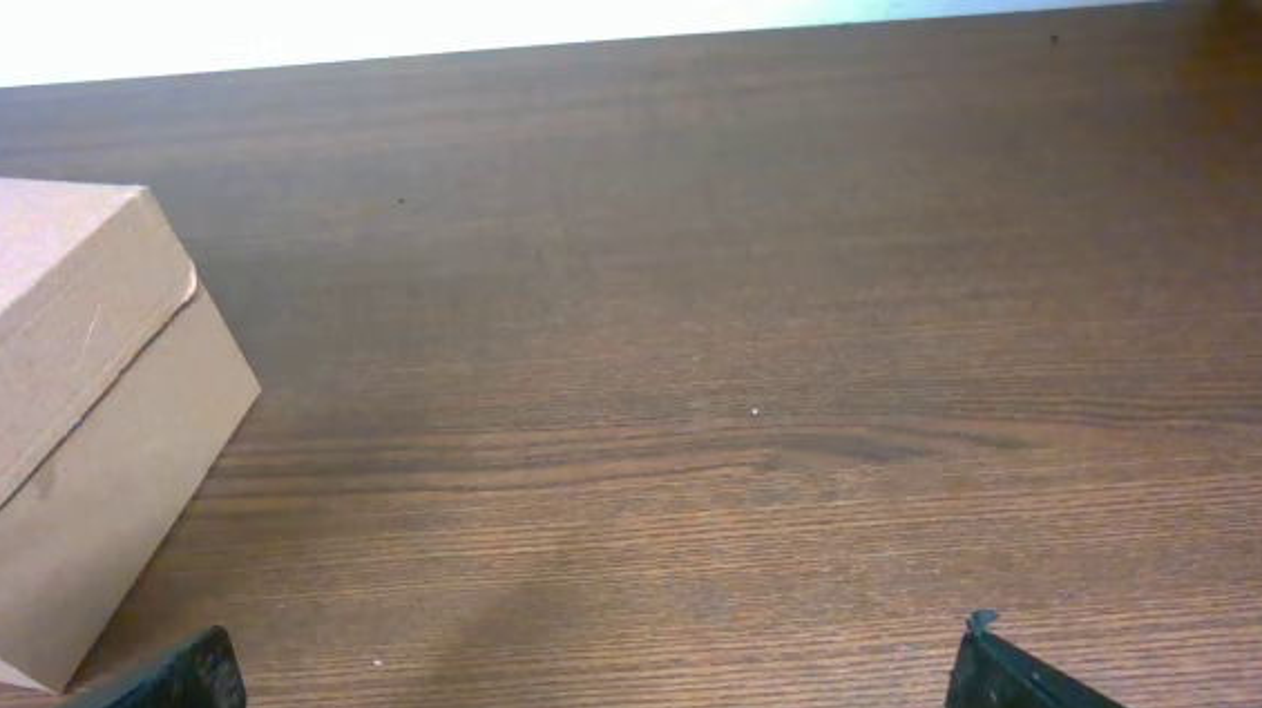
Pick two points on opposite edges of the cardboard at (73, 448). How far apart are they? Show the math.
Actual size ≈ 15.4 cm
Opposite edges: (73, 186), (73, 671)
Size in pixels = 671 - 186 = 485 px
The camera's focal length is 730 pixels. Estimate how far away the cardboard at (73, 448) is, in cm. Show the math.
Depth = focal length * actual size / size in pixels = 730 * 15.4 / 485 = 23.2 cm
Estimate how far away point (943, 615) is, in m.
0.231
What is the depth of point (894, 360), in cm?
30.9
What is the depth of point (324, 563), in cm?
25.3
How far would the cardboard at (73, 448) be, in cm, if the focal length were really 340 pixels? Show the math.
Depth = focal length * actual size / size in pixels = 340 * 15.4 / 485 = 10.8 cm
